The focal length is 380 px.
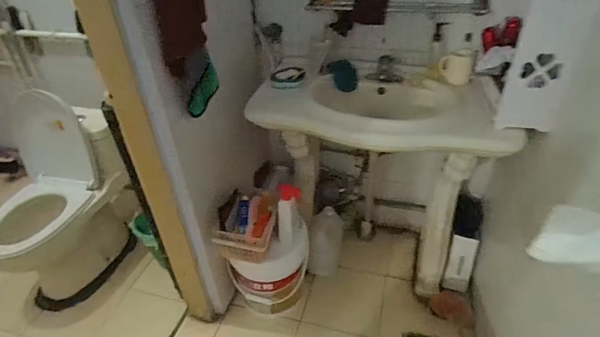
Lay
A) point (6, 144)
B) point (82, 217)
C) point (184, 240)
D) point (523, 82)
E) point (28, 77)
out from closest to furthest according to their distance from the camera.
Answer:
point (523, 82) → point (184, 240) → point (82, 217) → point (28, 77) → point (6, 144)

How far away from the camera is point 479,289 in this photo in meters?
1.46

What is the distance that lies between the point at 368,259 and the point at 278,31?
1061mm

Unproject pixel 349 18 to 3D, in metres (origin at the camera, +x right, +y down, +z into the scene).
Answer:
(0.172, -0.517, 1.315)

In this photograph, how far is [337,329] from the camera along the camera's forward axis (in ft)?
4.95

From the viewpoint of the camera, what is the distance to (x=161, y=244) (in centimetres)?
132.7

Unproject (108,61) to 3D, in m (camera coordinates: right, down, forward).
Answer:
(-0.451, -0.253, 0.898)

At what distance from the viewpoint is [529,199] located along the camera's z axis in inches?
49.28

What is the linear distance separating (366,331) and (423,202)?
24.44 inches

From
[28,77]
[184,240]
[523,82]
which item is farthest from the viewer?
[28,77]

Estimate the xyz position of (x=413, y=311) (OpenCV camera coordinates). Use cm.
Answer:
(46.4, 58.1, 155.1)

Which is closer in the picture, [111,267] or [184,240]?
[184,240]

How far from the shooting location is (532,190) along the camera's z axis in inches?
48.80

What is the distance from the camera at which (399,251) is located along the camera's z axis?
173.7cm

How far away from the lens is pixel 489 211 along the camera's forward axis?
1473 mm

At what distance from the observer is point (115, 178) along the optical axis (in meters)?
1.65

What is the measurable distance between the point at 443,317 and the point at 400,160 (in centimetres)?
66.0

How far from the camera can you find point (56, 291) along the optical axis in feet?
5.45

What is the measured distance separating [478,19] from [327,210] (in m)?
0.91

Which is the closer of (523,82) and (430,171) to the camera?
(523,82)

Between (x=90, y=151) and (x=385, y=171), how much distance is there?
123.8 centimetres

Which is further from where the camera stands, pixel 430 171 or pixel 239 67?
pixel 430 171

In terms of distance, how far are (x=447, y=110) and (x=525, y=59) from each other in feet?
0.96
